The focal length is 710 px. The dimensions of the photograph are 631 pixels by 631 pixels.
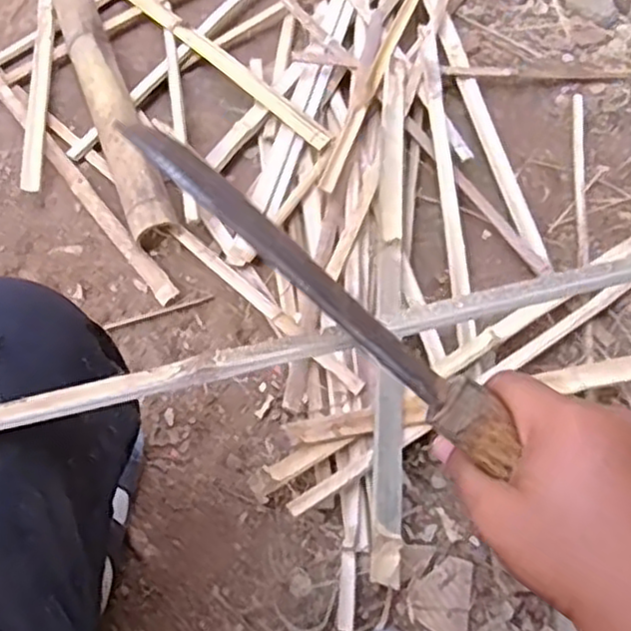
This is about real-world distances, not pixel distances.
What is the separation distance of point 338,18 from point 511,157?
37.9cm

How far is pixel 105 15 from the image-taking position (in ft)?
4.008

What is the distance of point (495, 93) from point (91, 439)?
3.329 feet

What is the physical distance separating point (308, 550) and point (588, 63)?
945 millimetres

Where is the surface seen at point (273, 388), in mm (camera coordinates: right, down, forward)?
(-58, 92, 921)

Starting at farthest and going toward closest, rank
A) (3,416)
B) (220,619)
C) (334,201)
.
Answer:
(334,201) → (220,619) → (3,416)

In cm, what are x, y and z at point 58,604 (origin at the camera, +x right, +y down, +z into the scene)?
(-15.4, 17.2, 42.1)

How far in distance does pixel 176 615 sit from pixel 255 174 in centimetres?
60.6

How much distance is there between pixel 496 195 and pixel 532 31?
39.1cm

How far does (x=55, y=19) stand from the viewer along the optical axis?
45.84 inches

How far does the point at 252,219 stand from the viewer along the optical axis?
0.366 m

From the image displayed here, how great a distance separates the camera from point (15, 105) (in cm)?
105.5

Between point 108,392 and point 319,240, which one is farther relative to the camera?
point 319,240

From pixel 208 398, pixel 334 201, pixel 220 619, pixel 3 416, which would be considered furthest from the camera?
pixel 334 201

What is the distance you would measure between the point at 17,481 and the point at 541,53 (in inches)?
46.09

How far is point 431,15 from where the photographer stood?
4.000ft

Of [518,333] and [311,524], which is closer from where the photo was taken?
[311,524]

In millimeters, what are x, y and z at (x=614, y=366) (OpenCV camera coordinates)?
(351, 57, 931)

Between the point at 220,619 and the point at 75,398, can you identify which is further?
the point at 220,619

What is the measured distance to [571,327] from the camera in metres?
0.979

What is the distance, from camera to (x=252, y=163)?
107.1 cm

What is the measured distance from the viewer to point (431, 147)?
108.0cm

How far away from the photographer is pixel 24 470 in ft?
1.295
